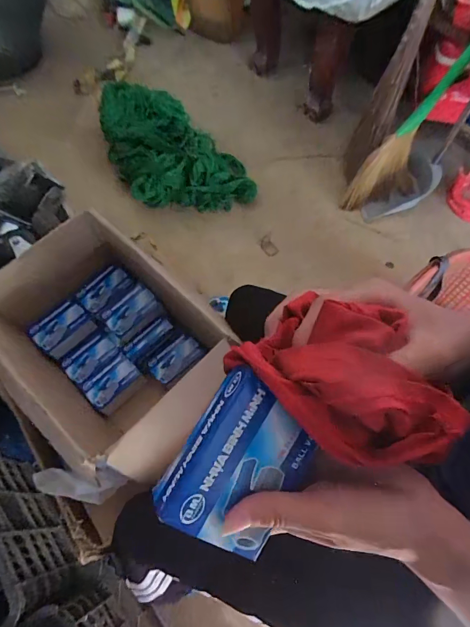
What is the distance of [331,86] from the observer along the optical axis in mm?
1425

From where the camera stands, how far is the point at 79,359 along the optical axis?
67.7 centimetres

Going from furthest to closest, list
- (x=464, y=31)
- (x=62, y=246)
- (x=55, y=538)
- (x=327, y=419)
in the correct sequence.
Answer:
1. (x=464, y=31)
2. (x=55, y=538)
3. (x=62, y=246)
4. (x=327, y=419)

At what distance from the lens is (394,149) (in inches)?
49.73

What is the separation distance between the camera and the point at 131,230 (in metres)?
1.224

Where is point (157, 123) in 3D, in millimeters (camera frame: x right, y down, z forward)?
(-264, -652, 1369)

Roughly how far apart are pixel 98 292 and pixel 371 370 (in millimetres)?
617

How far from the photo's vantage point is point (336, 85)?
1.433 metres

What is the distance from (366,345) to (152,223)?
1183 millimetres

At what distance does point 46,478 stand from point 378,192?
1350 mm

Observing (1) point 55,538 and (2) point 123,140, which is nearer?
(1) point 55,538

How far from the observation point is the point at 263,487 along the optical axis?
0.201 meters

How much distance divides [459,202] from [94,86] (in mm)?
1556

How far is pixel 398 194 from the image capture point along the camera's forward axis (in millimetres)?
1359

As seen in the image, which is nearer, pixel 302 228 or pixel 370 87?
pixel 302 228

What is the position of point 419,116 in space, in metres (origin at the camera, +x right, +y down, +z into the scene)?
(0.602, -0.620, 1.206)

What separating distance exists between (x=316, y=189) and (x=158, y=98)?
64.5cm

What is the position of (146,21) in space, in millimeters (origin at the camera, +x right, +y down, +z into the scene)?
(-376, -1249, 1759)

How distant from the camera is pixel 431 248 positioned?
4.158 ft

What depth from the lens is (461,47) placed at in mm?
1140

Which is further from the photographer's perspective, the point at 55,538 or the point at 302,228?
the point at 302,228

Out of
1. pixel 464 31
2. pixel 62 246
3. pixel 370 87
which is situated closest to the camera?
pixel 62 246

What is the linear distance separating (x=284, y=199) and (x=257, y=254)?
0.268 meters
